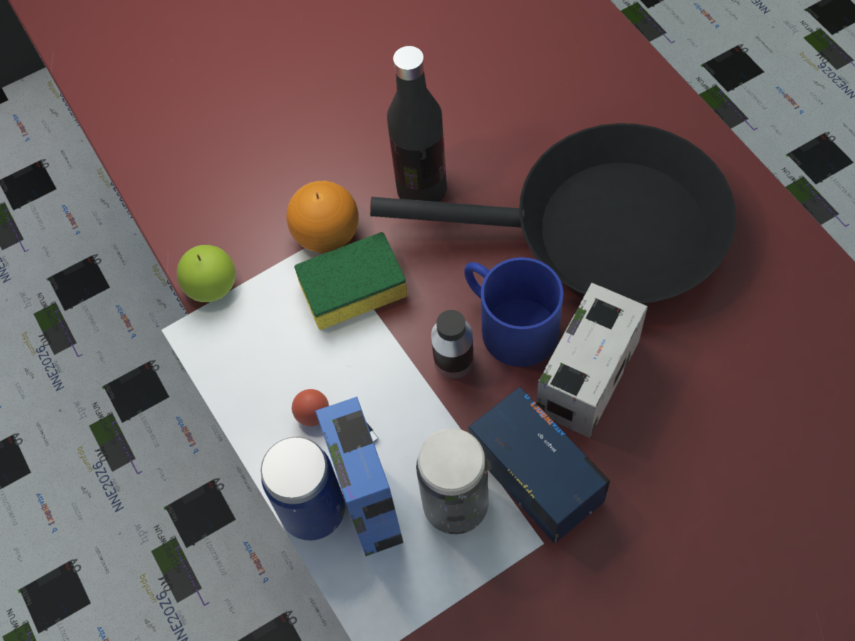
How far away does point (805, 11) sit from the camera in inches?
98.11

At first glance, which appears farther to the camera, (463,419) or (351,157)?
(351,157)

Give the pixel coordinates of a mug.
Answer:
[519,305]

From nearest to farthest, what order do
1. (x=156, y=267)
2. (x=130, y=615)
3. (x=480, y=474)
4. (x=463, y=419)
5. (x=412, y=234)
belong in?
(x=480, y=474)
(x=463, y=419)
(x=412, y=234)
(x=130, y=615)
(x=156, y=267)

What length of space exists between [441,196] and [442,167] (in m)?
0.051

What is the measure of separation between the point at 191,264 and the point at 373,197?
0.702 feet

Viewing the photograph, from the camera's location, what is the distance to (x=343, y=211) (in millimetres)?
1258

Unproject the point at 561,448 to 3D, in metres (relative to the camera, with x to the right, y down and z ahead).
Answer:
(0.132, 0.126, 1.115)

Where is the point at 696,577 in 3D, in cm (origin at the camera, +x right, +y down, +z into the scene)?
(26.5, 25.3, 111.3)

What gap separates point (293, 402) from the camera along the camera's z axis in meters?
1.189

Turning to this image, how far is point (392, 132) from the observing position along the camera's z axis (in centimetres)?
122.3

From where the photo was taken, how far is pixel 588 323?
3.797ft

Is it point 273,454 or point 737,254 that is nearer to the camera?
point 273,454

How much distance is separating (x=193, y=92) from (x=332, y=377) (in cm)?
44.5

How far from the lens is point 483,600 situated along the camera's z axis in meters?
1.114

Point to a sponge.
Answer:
(351, 280)

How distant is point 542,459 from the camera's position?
1111mm

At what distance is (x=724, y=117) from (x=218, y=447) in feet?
4.067

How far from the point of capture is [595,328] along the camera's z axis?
1.154 meters
